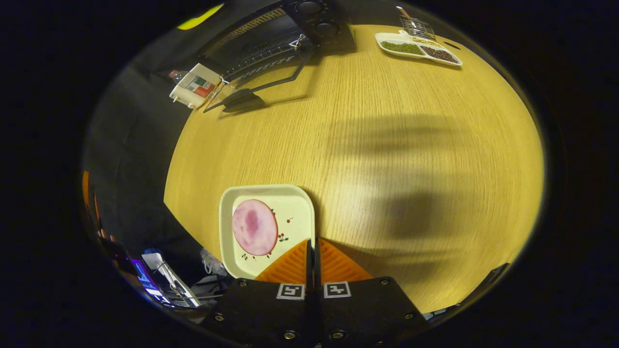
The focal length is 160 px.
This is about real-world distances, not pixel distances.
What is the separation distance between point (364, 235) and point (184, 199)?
41.7 cm

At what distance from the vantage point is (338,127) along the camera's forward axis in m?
0.16

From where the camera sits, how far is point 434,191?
0.11 m

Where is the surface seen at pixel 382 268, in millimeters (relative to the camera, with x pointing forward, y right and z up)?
(111, 68, -98)

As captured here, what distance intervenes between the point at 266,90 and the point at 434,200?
1.053ft

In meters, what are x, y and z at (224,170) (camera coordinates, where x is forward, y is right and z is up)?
(0.234, -0.147, 0.013)

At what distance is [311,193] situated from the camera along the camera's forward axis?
0.524 feet

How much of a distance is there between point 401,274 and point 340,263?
7.4cm

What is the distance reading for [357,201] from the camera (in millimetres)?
138

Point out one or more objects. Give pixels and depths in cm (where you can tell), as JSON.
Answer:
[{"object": "food", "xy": [254, 227], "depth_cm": 17.6}, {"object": "pale square plate", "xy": [295, 203], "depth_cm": 16.2}, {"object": "white toaster", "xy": [188, 96]}, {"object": "counter", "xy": [410, 145], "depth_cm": 12.6}, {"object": "electric oven", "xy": [271, 38]}]

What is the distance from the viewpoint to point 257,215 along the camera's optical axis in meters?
0.18

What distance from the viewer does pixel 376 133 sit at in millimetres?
143

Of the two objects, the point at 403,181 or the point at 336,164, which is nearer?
the point at 403,181

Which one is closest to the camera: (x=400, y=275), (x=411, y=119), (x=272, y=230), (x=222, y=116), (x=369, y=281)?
(x=369, y=281)

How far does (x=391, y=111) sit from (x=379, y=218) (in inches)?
5.08

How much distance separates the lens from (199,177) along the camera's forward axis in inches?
10.74

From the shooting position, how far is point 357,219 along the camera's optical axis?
13.4 cm

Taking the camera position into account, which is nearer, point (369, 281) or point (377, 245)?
point (369, 281)
